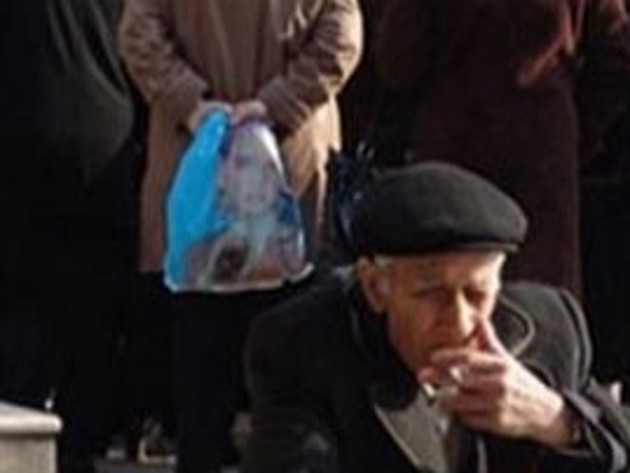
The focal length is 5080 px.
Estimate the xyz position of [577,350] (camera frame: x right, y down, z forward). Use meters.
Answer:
(0.42, 0.18, 8.22)

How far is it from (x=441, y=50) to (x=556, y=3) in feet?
1.05

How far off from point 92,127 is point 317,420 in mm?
6365

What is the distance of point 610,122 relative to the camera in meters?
13.0

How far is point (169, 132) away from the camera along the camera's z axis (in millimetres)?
13770

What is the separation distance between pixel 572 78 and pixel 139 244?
1.97 m

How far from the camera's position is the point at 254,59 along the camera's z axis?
535 inches

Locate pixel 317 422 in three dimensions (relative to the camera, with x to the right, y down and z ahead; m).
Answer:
(0.00, 0.29, 8.03)

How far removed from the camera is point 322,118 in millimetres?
13668

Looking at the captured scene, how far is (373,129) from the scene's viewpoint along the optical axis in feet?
43.7

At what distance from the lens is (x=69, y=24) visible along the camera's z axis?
14268 millimetres

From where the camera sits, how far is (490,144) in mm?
12743

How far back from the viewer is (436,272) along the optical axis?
7940 mm

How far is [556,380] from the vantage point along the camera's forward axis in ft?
26.7

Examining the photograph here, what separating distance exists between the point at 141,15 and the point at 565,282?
150cm

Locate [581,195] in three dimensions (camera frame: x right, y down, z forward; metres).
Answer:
(0.71, -0.11, 13.56)
